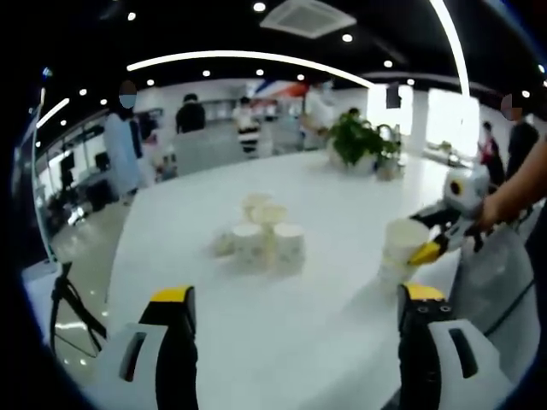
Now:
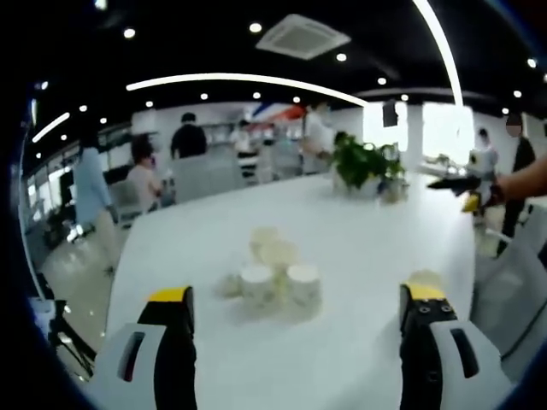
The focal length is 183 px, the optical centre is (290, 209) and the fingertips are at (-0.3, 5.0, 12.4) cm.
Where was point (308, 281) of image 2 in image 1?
[291, 236]
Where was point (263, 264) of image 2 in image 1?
[254, 223]
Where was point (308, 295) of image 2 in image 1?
[292, 250]
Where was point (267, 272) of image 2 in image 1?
[257, 229]
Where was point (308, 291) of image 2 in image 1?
[291, 246]
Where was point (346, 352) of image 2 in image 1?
[325, 305]
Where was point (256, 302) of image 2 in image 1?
[245, 256]
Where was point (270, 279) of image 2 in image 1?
[258, 235]
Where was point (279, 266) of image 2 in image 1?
[268, 225]
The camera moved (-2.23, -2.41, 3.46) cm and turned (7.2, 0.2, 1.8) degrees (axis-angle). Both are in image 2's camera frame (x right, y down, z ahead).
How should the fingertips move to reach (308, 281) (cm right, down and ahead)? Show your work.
In image 1: (291, 236)
Lens distortion: too large to triangulate
Estimated depth ~ 24.2 cm
Right of the camera ~ 2.5 cm
Down from the camera ~ 10.1 cm
From the fingertips = (right, down, depth) - fingertips = (2.5, 10.1, 24.2) - (-0.3, 5.0, 12.4) = (2.8, 5.1, 11.8) cm
Between the fingers? no
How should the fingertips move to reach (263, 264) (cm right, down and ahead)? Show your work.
In image 1: (254, 223)
Lens distortion: too large to triangulate
Estimated depth ~ 29.6 cm
Right of the camera ~ -4.5 cm
Down from the camera ~ 9.2 cm
From the fingertips = (right, down, depth) - fingertips = (-4.5, 9.2, 29.6) - (-0.3, 5.0, 12.4) = (-4.2, 4.2, 17.2) cm
Between the fingers? no
